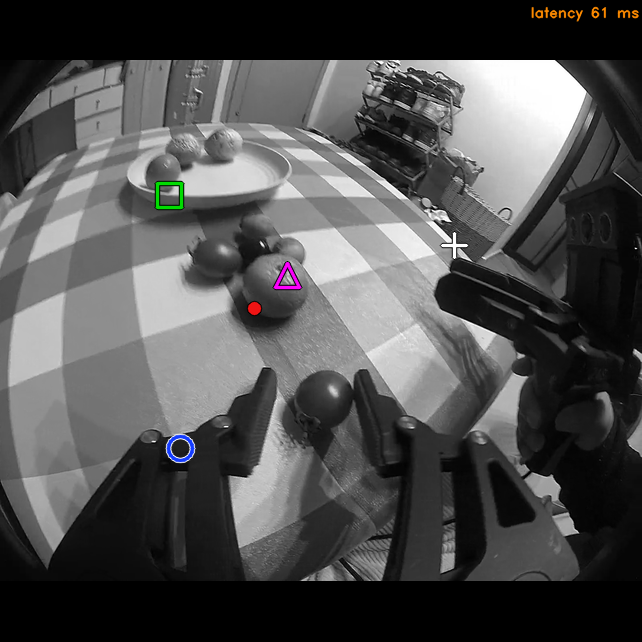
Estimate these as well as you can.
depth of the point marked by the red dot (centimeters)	14.8
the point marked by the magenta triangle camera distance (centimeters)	14.4
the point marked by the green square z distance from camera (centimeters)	16.8
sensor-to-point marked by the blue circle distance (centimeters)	6.2
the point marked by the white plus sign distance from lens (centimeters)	34.0
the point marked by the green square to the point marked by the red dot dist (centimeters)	13.3
